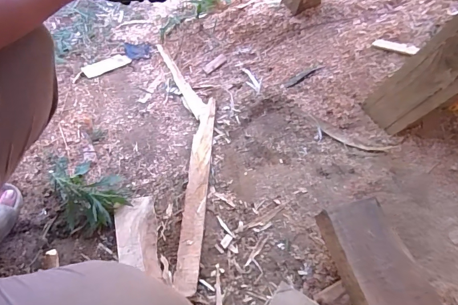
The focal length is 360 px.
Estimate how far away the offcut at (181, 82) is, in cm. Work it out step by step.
Edges: (156, 45), (204, 111)
Actual size ≈ 25.4 cm
Size in the image = √((204 − 156)² + (111 − 45)²) = 82 px
Depth = focal length × actual size / size in the image = 360 × 25.4 / 82 = 111.5 cm
